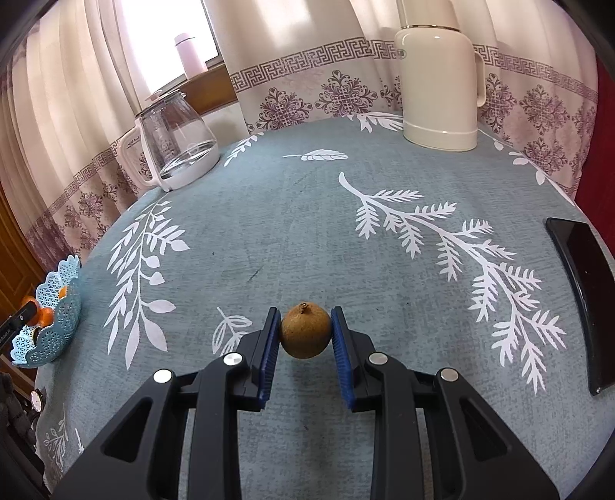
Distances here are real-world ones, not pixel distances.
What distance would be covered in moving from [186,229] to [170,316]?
0.432ft

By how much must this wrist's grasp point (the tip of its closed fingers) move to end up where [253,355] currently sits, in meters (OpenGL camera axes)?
(-0.020, -0.001, 0.049)

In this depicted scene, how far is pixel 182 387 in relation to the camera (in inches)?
2.47

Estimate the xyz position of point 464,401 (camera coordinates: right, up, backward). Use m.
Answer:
(0.048, -0.045, -0.049)

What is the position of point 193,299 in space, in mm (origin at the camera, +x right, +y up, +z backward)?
(-98, -40, -188)

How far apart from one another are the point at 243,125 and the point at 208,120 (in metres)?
0.117

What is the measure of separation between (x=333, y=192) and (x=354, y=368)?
0.657 feet

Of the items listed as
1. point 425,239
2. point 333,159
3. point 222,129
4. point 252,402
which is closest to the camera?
point 252,402

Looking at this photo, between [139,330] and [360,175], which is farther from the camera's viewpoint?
[360,175]

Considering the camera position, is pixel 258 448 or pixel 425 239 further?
pixel 425 239

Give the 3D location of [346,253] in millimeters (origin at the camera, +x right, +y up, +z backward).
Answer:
(32, 0, -180)

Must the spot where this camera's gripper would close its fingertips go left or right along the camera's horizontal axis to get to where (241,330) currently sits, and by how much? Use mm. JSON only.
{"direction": "left", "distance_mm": 46}

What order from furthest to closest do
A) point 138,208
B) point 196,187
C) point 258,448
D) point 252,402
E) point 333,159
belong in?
point 138,208 → point 196,187 → point 333,159 → point 258,448 → point 252,402

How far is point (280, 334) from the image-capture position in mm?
111

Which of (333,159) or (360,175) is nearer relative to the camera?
(360,175)

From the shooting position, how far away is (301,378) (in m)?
0.122

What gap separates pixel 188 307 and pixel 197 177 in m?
0.335

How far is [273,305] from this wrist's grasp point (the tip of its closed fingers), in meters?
0.042

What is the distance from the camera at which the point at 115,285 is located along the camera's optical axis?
239mm

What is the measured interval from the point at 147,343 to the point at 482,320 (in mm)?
255

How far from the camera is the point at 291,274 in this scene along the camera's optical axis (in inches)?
7.10

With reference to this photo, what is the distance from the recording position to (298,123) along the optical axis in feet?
1.733

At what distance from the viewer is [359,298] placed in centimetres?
15.0

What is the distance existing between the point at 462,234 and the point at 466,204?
0.044 metres

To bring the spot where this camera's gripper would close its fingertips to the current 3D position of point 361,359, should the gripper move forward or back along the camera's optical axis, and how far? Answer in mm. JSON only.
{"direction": "back", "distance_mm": 52}

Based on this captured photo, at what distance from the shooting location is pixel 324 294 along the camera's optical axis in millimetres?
160

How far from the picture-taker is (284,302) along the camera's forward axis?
16.3 cm
